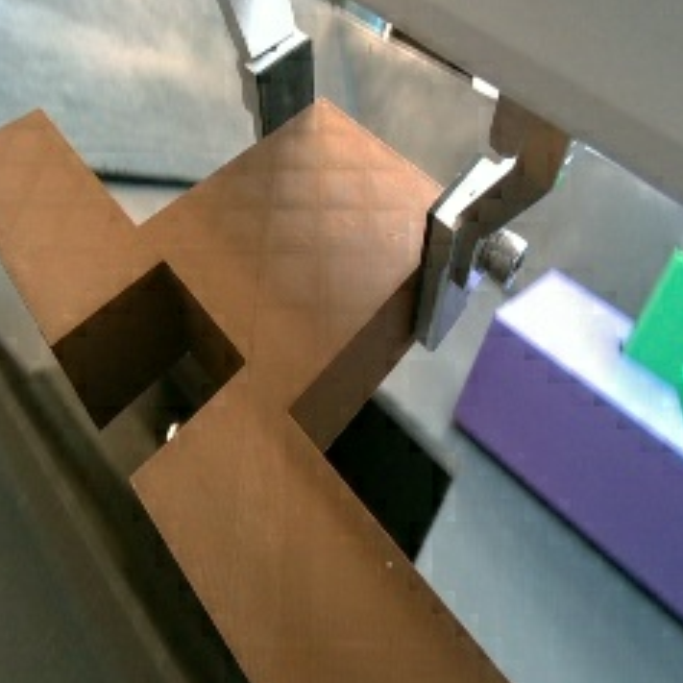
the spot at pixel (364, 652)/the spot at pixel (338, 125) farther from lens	the spot at pixel (338, 125)
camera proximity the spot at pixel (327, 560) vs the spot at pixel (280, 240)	the spot at pixel (327, 560)
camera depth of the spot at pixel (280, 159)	13 centimeters
